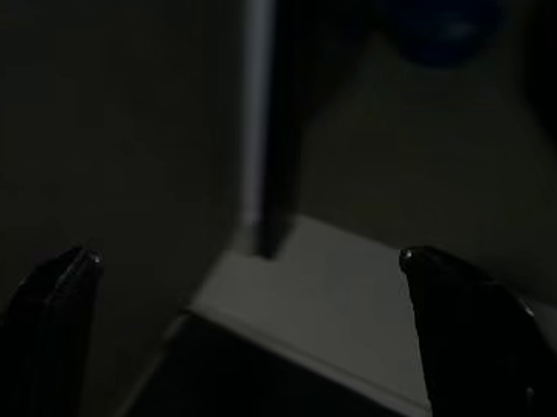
Would the spot at (301,403) be more than 70in from the camera in this shot? Answer yes or no.
No.
Give me the range from the camera to the spot at (65,269).
3.8in.
As seen in the photo, which lies farther from the camera: the spot at (8,23) or the spot at (243,238)?
The spot at (243,238).
Compare the spot at (180,354) with the spot at (75,302): which one is closer to the camera?
The spot at (75,302).
What's the depth to the spot at (272,52)?
34.5in.
